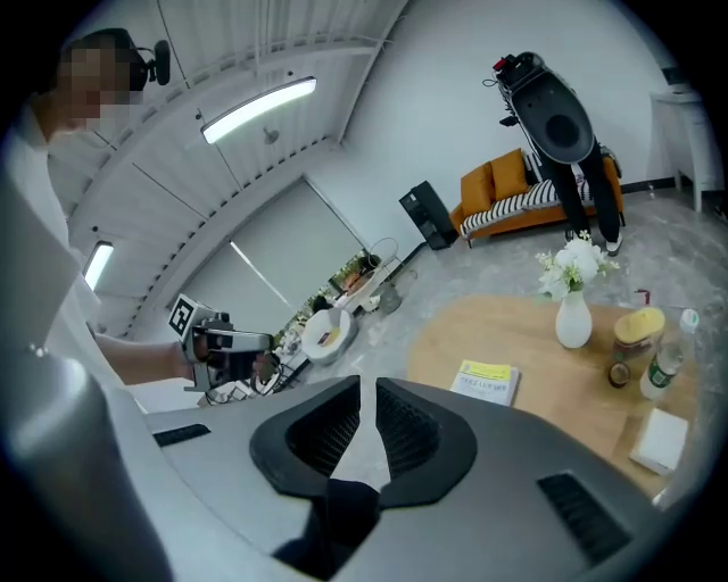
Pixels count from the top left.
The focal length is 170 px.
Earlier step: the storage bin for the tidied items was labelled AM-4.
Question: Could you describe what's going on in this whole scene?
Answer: A gripper is held out in a room with white walls, a ribbed ceiling and a grey floor, facing a wooden table with several items on it. A person on the left holds another gripper device, and someone else stands in the background near some furniture.

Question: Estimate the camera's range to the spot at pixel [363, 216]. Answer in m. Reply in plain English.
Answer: 3.04 metres from the camera.

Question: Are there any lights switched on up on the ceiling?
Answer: Yes, there are.

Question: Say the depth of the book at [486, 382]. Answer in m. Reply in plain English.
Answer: I'd say 0.40 metres.

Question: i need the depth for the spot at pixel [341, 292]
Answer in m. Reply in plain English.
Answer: The spot at pixel [341, 292] sits about 3.18 metres away.

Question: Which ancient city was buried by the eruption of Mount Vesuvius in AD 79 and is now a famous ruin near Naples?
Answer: Pompeii

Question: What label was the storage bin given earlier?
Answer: AM-4

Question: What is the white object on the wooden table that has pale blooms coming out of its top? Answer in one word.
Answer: Vase

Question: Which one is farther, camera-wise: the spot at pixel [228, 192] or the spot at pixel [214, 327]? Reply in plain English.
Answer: It would be the spot at pixel [228, 192].

